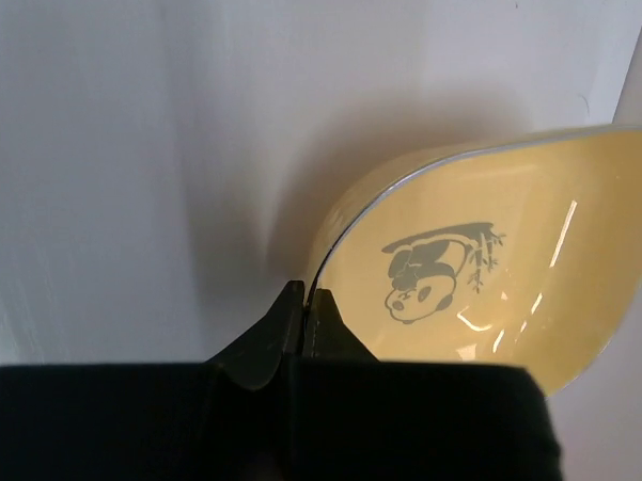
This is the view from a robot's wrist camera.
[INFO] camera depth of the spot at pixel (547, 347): 7.7 in.
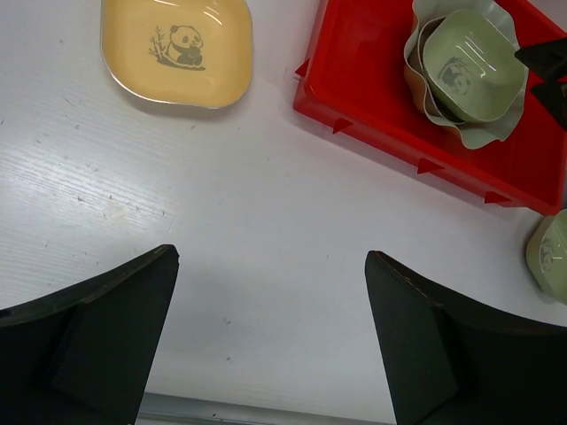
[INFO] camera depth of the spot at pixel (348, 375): 17.0 in.
